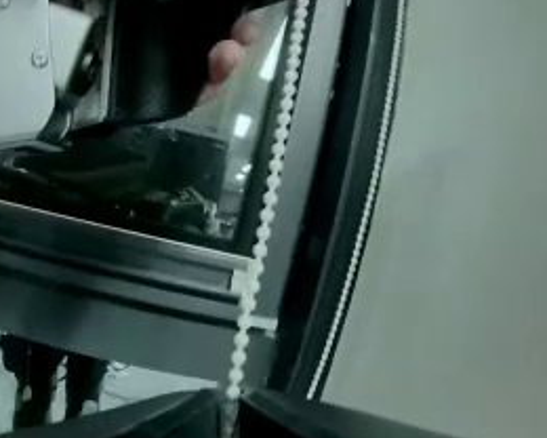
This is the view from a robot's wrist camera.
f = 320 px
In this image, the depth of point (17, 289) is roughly 25.0 centimetres.
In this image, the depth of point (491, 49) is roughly 17.9 centimetres.
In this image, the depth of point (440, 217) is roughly 20.4 centimetres.
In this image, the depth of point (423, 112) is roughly 24.4 centimetres.
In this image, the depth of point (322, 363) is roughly 28.3 centimetres.
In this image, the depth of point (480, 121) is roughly 18.4 centimetres.
